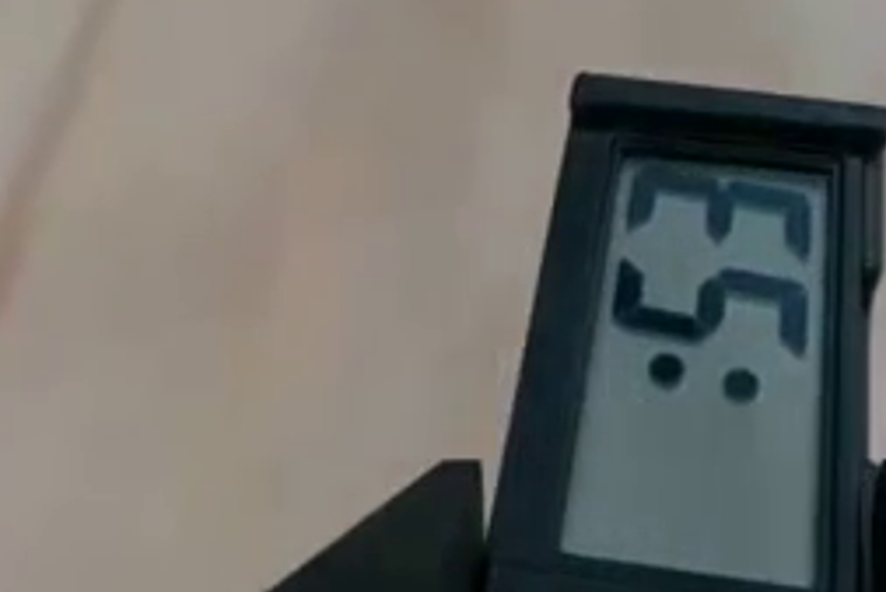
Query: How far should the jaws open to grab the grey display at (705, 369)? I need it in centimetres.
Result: Somewhere near 2.2 centimeters.
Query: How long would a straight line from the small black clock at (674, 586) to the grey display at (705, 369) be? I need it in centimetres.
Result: Roughly 2.2 centimeters in a straight line.
